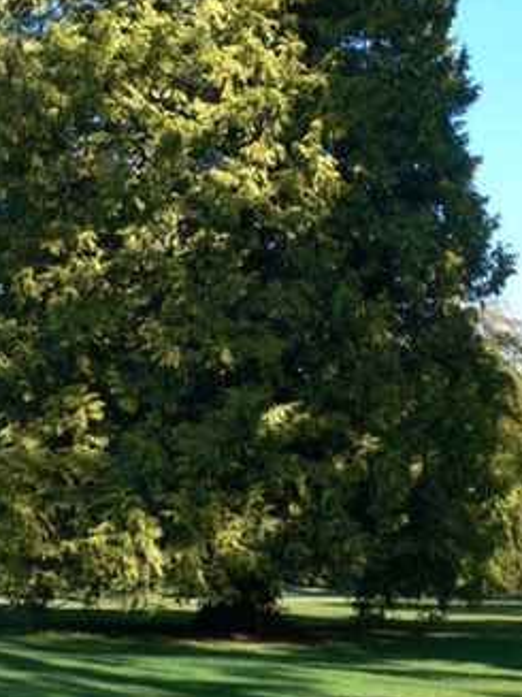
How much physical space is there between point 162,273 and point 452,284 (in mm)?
4540

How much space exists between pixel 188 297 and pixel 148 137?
302 cm

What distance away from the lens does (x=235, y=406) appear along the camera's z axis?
18720mm

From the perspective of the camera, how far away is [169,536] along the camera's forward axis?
18855 mm

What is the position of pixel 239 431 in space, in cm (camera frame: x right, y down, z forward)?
(-31, 120, 1885)

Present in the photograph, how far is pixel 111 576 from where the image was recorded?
18.7 meters

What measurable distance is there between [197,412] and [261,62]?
5.52 m

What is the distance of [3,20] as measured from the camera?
70.6 ft

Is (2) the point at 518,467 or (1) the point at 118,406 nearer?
(1) the point at 118,406

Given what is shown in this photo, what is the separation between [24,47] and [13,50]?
326mm

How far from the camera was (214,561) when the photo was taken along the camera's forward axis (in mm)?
18684

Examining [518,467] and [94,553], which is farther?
[518,467]

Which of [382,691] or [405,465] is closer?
[382,691]

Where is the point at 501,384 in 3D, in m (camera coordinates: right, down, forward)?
(3.91, 0.57, 21.36)

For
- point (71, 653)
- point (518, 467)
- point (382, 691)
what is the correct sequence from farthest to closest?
point (518, 467) > point (71, 653) > point (382, 691)

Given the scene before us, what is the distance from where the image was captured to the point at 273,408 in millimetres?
18832

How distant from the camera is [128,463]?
18814mm

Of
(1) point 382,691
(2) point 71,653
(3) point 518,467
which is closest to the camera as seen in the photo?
(1) point 382,691

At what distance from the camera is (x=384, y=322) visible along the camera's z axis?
19574mm

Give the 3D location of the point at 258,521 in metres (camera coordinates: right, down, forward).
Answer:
(-0.04, 2.47, 18.81)

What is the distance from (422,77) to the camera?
21.0 meters

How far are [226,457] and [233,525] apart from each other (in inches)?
38.9

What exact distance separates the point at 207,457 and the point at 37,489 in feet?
9.09
